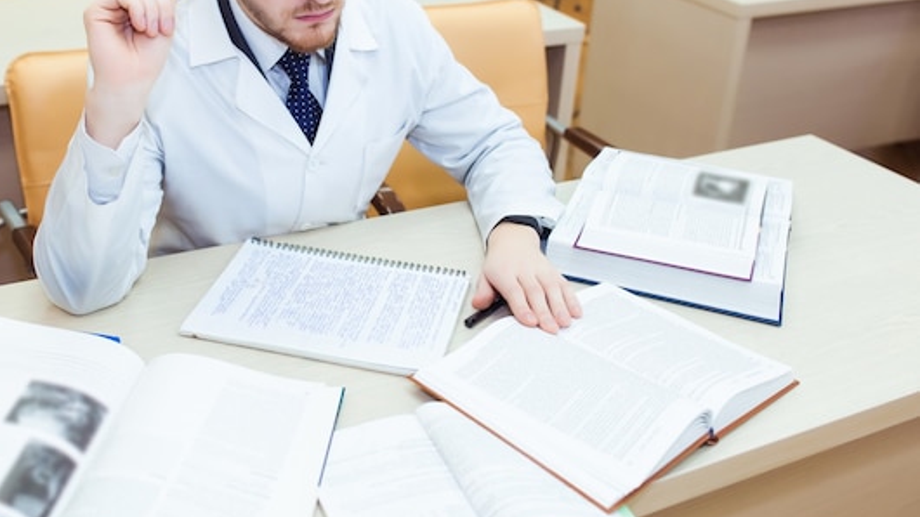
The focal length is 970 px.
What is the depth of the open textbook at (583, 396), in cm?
93.5
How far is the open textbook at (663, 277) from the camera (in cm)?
118.0
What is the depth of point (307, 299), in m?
1.091
